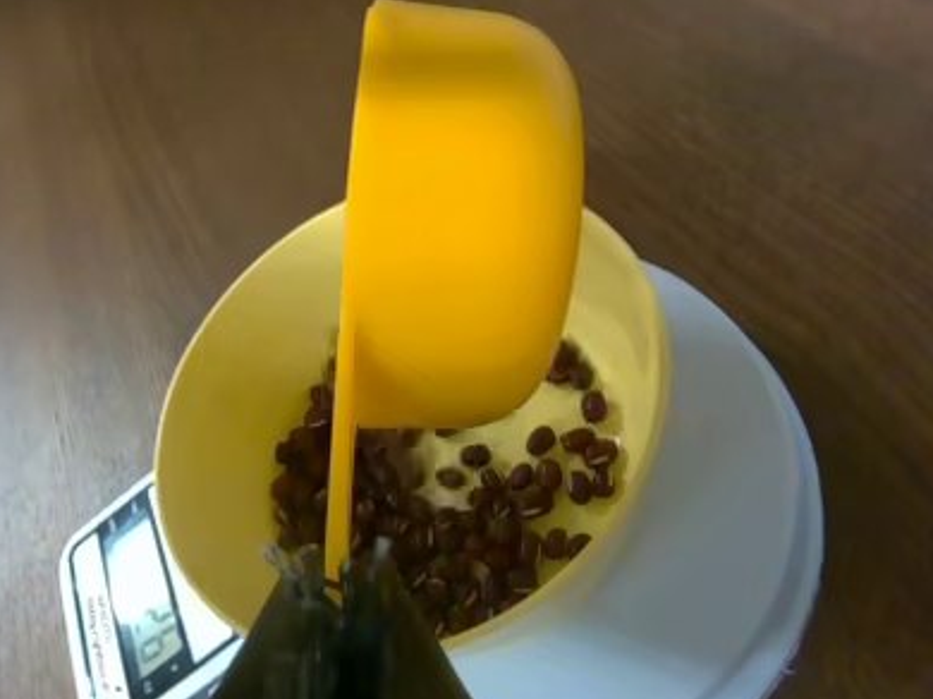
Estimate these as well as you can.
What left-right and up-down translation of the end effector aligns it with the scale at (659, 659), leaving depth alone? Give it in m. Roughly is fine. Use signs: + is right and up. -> +0.06, -0.06
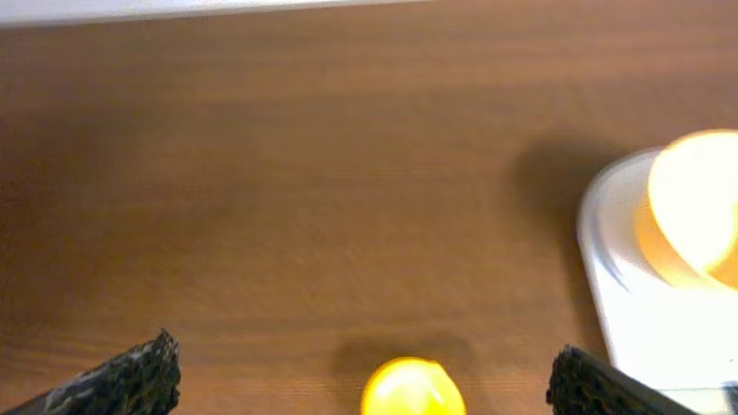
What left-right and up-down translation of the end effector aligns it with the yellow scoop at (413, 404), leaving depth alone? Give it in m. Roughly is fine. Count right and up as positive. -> +0.03, -0.16
